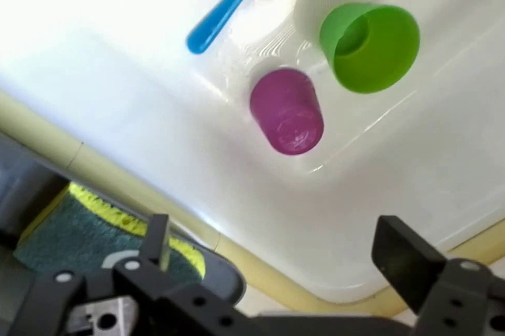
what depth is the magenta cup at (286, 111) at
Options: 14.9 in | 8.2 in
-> 14.9 in
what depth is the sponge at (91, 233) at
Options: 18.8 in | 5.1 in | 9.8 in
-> 9.8 in
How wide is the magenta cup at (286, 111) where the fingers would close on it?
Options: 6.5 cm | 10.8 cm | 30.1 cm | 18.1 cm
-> 6.5 cm
